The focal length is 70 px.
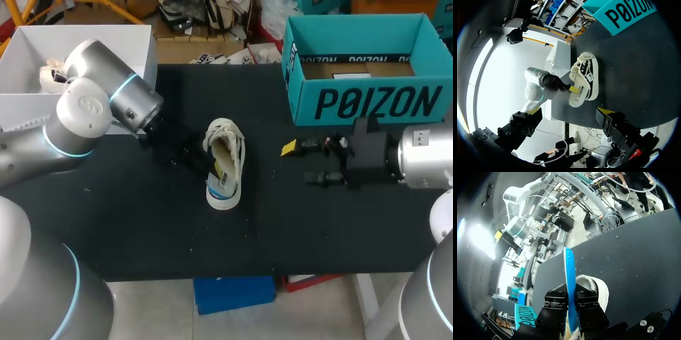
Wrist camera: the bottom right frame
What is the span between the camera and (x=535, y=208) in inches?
150.39

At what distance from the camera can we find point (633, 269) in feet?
0.355

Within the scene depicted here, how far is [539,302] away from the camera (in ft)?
1.254

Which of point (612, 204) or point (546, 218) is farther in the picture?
point (546, 218)

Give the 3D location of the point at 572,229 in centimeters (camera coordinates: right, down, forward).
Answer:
(3.8, -83.3, 206.0)

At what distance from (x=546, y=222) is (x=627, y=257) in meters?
2.359

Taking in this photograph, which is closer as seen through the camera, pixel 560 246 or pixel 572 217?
pixel 560 246

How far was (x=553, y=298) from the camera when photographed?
76 millimetres

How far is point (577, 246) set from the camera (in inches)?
11.26

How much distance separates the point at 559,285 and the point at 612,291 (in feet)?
0.670

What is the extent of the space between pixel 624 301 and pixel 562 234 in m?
2.024

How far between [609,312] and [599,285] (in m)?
0.072

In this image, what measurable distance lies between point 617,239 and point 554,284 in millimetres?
302

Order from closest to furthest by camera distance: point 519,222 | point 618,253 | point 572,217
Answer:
point 618,253
point 519,222
point 572,217

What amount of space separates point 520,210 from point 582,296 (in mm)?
4914

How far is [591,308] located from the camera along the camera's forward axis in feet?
0.205

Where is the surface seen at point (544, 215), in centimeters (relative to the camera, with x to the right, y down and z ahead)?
(-77.7, -126.3, 182.2)

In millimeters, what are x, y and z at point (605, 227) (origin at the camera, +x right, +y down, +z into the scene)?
(438, -389, 812)

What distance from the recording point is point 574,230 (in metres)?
1.958

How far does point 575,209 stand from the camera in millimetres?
2667

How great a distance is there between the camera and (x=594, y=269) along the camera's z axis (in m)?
0.186

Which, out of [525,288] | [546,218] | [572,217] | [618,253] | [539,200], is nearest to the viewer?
[618,253]

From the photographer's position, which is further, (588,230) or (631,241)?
(588,230)
